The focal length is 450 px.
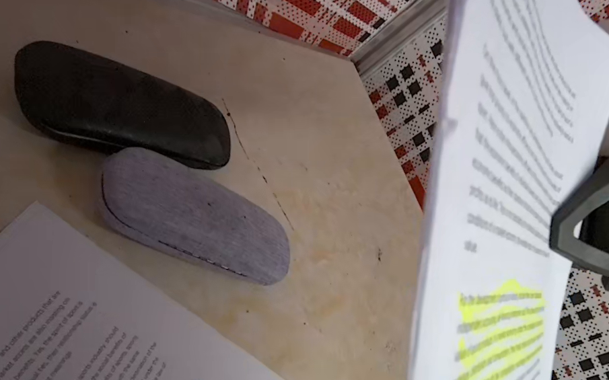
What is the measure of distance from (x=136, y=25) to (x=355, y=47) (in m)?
0.460

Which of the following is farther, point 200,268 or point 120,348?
point 200,268

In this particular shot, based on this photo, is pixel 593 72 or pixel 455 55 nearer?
pixel 455 55

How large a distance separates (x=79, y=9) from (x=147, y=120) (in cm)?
12.2

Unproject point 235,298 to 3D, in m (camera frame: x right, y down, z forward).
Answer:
(-0.055, 0.089, 0.401)

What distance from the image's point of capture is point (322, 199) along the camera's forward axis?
0.563 meters

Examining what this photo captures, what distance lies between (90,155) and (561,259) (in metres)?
0.331

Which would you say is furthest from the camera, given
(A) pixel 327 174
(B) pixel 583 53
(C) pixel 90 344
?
(A) pixel 327 174

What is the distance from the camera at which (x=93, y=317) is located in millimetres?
317

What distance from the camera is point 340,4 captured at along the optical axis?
745 millimetres

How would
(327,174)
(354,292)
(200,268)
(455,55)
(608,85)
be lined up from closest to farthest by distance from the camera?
1. (455,55)
2. (608,85)
3. (200,268)
4. (354,292)
5. (327,174)

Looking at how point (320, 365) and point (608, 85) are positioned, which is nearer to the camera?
point (608, 85)

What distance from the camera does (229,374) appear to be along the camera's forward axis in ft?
1.178

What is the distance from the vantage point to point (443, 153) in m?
0.084

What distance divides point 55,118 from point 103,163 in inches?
1.78

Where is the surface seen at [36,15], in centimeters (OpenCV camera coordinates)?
(-19.0, -11.6, 40.8)

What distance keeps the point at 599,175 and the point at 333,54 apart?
0.651 meters

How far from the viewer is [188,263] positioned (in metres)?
0.387

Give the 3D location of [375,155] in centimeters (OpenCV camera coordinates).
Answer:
(12.0, -5.0, 73.2)

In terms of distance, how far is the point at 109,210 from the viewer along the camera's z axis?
13.43 inches

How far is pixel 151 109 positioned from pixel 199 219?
89 millimetres

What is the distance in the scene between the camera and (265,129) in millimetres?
549

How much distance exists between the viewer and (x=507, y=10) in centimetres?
10.3
